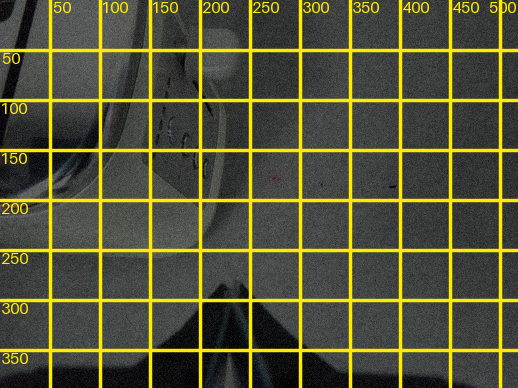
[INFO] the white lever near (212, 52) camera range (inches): 8
